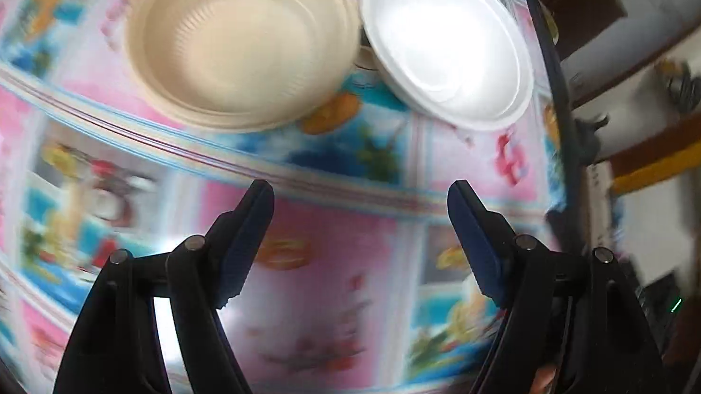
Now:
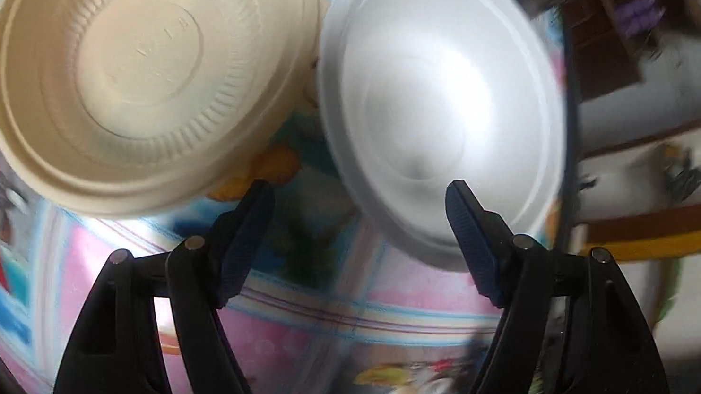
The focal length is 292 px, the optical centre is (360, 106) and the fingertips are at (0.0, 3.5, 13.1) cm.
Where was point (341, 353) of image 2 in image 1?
[422, 236]
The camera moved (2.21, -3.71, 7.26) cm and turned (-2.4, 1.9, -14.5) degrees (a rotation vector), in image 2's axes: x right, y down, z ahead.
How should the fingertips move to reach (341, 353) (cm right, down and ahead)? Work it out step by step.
Match in image 1: (422, 236)
Lens distortion: too large to triangulate
Depth ≈ 10.5 cm
Right of the camera ≈ -0.9 cm
Down from the camera ≈ 12.1 cm
From the fingertips = (right, down, depth) − fingertips = (-0.9, 12.1, 10.5) − (0.0, 3.5, 13.1) = (-0.9, 8.6, -2.6) cm
If I closed now, would that point be between the fingertips? no
